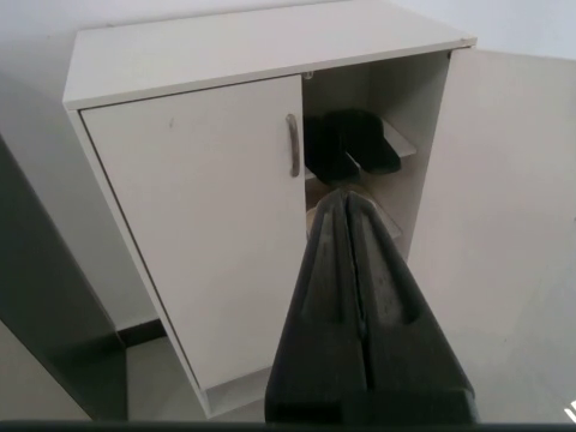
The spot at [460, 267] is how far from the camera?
719mm.
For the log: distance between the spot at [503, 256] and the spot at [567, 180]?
182mm.
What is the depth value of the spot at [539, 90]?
532mm.
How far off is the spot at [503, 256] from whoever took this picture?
703mm.
